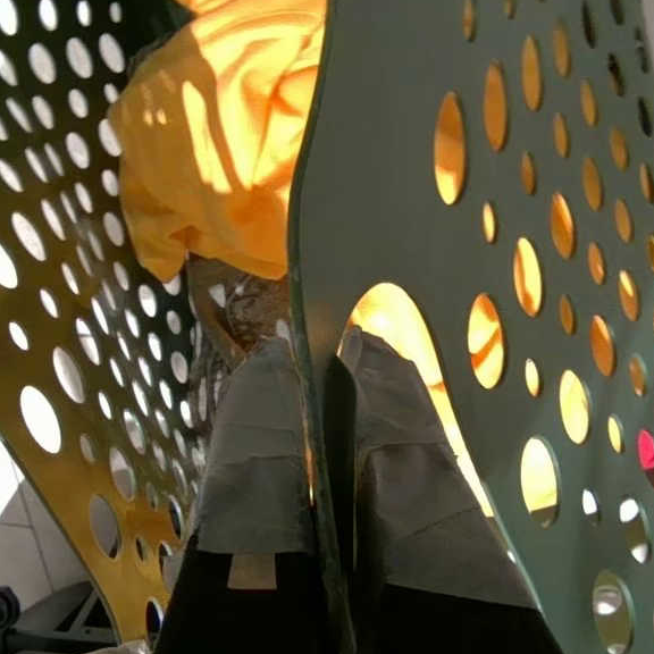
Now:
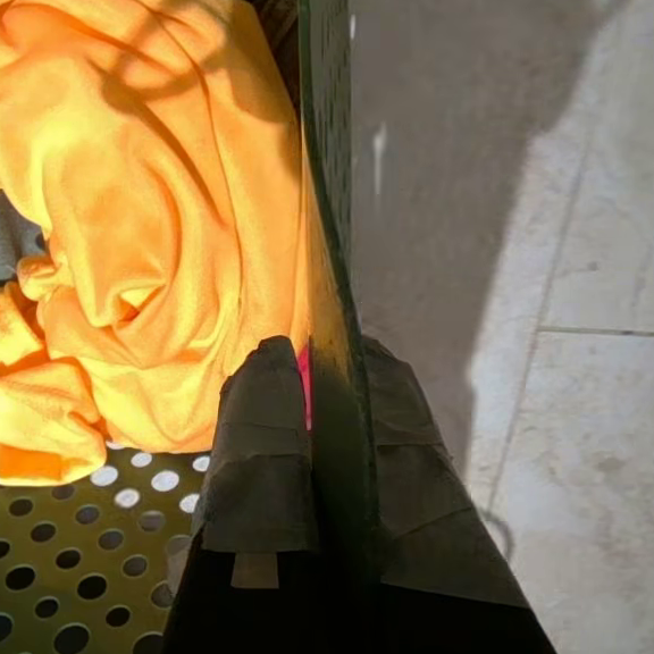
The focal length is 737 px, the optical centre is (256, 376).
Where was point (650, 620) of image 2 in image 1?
out of view
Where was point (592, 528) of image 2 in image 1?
out of view
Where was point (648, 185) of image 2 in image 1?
out of view
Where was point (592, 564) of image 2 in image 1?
out of view
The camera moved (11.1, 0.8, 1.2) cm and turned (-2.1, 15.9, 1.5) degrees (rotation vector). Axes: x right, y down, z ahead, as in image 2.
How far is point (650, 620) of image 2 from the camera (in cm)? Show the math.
Same point in image 1: out of view, so can't triangulate
Estimated depth ≈ 65.8 cm
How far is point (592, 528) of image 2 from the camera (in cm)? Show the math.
Same point in image 1: out of view, so can't triangulate
Estimated depth ≈ 60.7 cm
